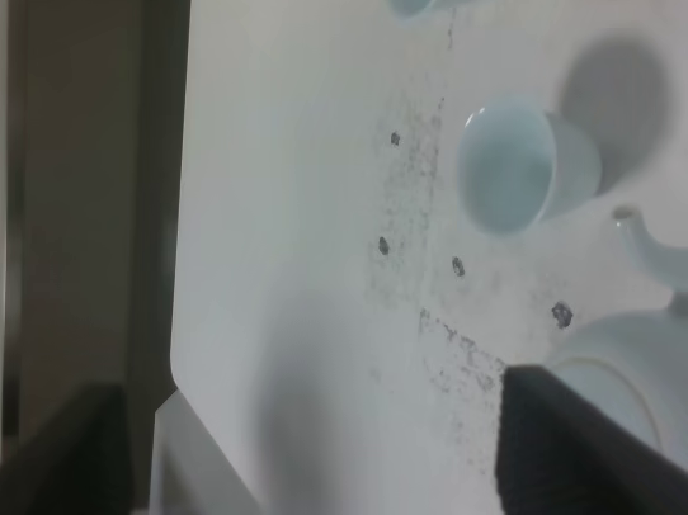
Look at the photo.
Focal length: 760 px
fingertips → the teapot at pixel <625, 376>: 4.7 inches
